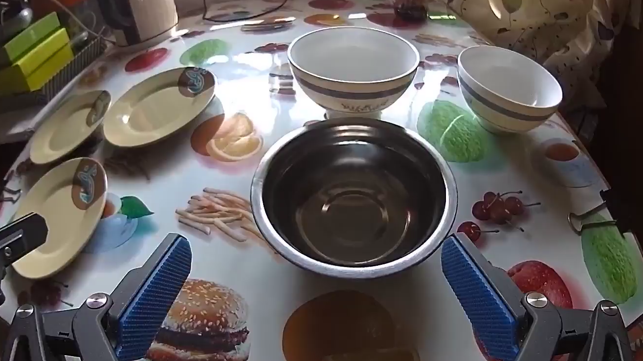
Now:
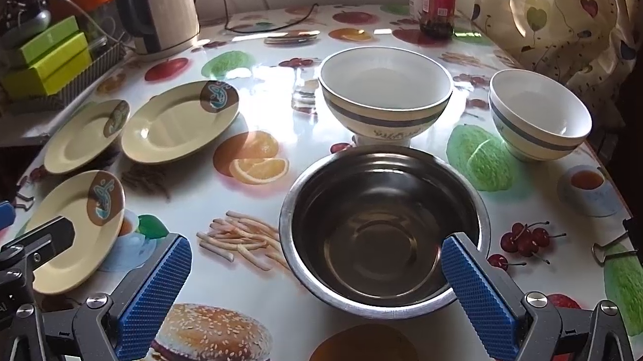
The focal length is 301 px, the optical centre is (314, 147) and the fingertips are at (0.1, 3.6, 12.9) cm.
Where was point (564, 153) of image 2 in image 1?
[535, 124]
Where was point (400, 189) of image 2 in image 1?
[369, 159]
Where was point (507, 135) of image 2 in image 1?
[476, 107]
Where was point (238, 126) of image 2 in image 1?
[215, 108]
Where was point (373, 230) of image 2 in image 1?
[344, 198]
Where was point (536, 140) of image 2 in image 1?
[505, 111]
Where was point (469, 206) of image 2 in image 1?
[436, 172]
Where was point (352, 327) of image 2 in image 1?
[326, 292]
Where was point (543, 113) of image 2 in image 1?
[513, 86]
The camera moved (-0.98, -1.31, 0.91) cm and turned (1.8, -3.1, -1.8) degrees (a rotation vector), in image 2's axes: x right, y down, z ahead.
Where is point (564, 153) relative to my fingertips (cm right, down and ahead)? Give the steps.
Same point in image 1: (535, 124)
Lens distortion: too large to triangulate
Depth by eye ~ 19.0 cm
Right of the camera ~ 21.1 cm
Down from the camera ~ 0.5 cm
From the fingertips = (right, down, depth) - fingertips = (21.1, 0.5, 19.0) - (0.1, 3.6, 12.9) = (21.0, -3.1, 6.1) cm
Would closing now pinch that exact spot? no
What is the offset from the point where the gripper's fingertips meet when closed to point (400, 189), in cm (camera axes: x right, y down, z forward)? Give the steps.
Same point in image 1: (369, 159)
Lens distortion: too large to triangulate
Depth by eye ~ 21.3 cm
Right of the camera ~ 6.3 cm
Down from the camera ~ 3.0 cm
From the fingertips = (right, down, depth) - fingertips = (6.3, 3.0, 21.3) - (0.1, 3.6, 12.9) = (6.2, -0.6, 8.4) cm
Would closing now pinch that exact spot? no
